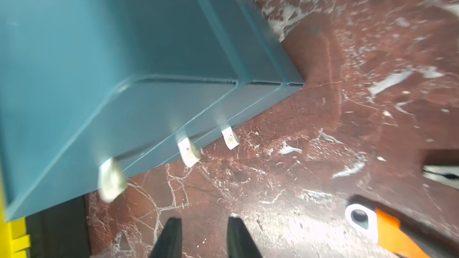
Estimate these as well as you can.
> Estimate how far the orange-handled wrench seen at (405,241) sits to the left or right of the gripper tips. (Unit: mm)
173 mm to the right to line up with the orange-handled wrench seen at (405,241).
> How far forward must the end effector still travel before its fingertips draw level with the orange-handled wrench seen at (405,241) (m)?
Still 0.059 m.
